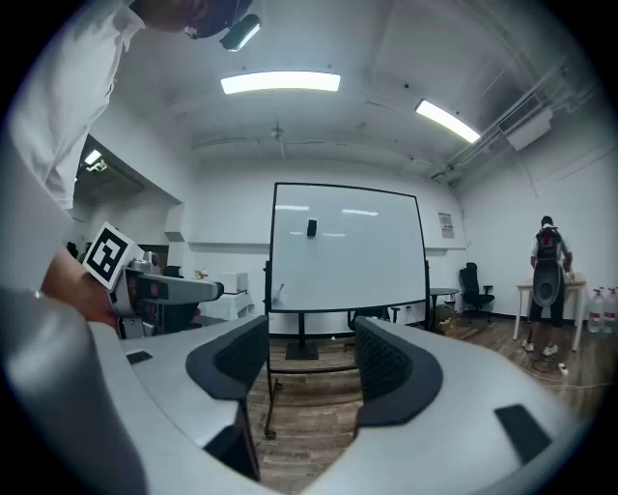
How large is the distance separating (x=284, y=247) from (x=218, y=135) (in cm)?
260.3

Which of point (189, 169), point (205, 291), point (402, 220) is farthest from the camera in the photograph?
point (189, 169)

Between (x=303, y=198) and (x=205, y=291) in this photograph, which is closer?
(x=205, y=291)

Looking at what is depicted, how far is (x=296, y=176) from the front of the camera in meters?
2.42

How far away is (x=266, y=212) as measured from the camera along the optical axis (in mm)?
2272

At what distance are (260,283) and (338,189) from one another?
1799 mm

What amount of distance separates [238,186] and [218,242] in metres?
1.03

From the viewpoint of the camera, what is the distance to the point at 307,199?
1025mm

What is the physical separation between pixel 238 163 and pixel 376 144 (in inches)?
99.15

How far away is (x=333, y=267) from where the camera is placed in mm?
956

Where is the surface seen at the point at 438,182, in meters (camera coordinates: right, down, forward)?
(3.064, -1.525, 2.686)

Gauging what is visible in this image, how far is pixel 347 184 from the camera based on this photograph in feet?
8.08

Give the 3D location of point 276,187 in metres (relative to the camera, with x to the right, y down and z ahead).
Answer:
(-0.258, -0.434, 1.025)

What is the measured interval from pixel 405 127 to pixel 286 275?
2935 mm

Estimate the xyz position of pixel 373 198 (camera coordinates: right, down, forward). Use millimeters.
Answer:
(491, -374, 1083)

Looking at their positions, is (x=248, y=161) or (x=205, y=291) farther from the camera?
(x=248, y=161)

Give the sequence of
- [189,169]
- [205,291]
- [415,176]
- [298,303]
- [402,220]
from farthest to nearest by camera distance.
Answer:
[415,176] > [189,169] > [402,220] > [298,303] > [205,291]

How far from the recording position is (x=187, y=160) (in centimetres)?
189.6

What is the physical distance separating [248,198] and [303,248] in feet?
6.08

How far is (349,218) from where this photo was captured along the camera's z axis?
102.8 centimetres

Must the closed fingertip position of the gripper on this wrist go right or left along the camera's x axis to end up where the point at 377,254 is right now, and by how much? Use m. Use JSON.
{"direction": "right", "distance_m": 0.481}

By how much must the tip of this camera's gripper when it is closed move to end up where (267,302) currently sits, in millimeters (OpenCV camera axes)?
(-267, 304, 761)

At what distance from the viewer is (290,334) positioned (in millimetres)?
2087

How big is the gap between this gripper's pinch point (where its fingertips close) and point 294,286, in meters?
0.84

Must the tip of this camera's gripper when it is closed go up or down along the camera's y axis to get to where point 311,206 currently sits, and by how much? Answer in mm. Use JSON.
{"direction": "up", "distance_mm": 332}

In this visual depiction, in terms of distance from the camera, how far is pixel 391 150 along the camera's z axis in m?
2.14

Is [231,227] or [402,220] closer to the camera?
[402,220]
